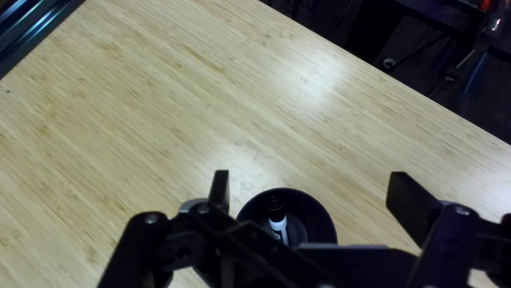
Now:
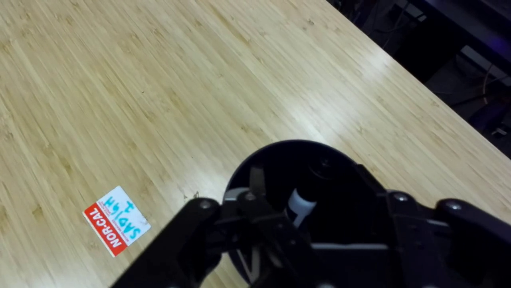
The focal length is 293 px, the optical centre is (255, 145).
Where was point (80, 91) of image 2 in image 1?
[110, 149]
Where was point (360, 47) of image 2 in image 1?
[313, 46]
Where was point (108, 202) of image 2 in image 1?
hidden
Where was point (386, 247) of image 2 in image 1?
on the gripper
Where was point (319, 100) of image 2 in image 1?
[289, 103]
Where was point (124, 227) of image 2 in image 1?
hidden
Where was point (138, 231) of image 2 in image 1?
hidden
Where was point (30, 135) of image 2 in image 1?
[88, 192]
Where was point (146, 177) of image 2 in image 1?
[177, 200]
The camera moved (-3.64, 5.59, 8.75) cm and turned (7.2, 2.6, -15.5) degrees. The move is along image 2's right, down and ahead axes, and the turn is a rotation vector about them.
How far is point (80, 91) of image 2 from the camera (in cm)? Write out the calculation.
Same point in image 1: (110, 149)
Lens distortion: small
Without the rotation = (110, 149) rotated by (-7.2, -2.6, 15.5) degrees = (92, 144)
Parallax in y = 144 - 91 = 53 px
Pixels from centre = 144 - 145 = -1 px
Depth = (focal length · move down - pixels from centre · move ahead) / parallax = (293 · 5.59 - (-1) · 8.75) / 53 = (1637.87 - (-8.75)) / 53 = 1646.62 / 53 = 31.1 cm
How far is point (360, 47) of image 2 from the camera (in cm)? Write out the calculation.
Same point in image 1: (313, 46)
Lens distortion: small
Without the rotation = (313, 46) rotated by (-7.2, -2.6, 15.5) degrees = (316, 102)
Parallax in y = 102 - 47 = 55 px
Pixels from centre = 102 - 145 = -43 px
Depth = (focal length · move down - pixels from centre · move ahead) / parallax = (293 · 5.59 - (-43) · 8.75) / 55 = (1637.87 - (-376.25)) / 55 = 2014.12 / 55 = 36.6 cm
